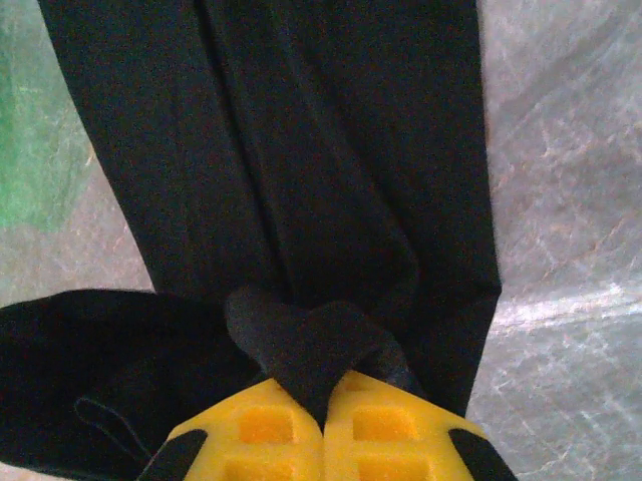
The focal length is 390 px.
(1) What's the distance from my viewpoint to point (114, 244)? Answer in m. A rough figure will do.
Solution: Approximately 0.30 m
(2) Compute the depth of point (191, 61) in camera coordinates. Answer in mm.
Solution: Approximately 203 mm
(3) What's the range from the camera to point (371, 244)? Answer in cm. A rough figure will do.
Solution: Approximately 19 cm
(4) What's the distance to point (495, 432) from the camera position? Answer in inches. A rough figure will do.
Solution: Approximately 8 in
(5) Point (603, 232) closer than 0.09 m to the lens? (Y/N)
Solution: N
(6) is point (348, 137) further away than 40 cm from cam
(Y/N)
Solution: N
